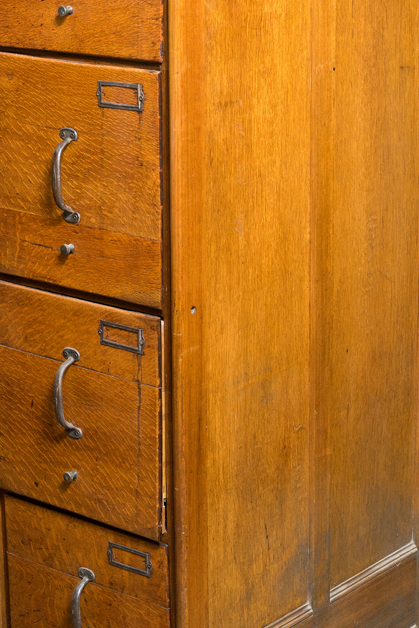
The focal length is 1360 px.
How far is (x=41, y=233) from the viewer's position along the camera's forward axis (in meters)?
2.50

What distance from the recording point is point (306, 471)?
2.73 metres

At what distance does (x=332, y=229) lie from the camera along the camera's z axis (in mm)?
2663

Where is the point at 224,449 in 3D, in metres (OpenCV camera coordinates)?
(0.03, 0.25, 2.51)

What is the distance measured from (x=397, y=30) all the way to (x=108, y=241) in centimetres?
78

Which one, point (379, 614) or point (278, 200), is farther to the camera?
point (379, 614)

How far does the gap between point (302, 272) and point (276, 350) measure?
16 cm

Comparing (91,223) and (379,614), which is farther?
(379,614)

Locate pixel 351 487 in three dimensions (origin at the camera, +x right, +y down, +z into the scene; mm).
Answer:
(294, 360, 2871)

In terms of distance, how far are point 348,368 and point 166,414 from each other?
526 mm

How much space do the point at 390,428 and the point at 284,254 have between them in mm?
584

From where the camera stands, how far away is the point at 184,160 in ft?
7.46

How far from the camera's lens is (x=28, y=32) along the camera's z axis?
2398mm

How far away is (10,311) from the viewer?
2.60 meters

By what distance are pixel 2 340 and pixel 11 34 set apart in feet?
1.95

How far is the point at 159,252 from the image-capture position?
7.68 feet

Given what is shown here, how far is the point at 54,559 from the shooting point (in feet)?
8.85

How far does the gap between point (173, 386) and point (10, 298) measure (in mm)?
408

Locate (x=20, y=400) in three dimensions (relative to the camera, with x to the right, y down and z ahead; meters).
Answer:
(-0.36, 0.17, 2.63)

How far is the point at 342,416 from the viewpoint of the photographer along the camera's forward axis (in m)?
2.80

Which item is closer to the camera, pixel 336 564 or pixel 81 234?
pixel 81 234
